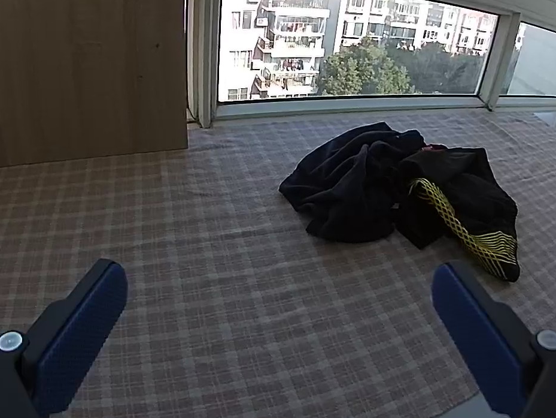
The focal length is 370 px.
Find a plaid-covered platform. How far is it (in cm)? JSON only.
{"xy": [264, 348], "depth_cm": 37.4}
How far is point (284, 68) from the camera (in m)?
0.87
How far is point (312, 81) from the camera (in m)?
0.91
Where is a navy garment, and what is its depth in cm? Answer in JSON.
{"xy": [348, 183], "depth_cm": 50.4}
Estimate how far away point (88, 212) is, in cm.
52.4
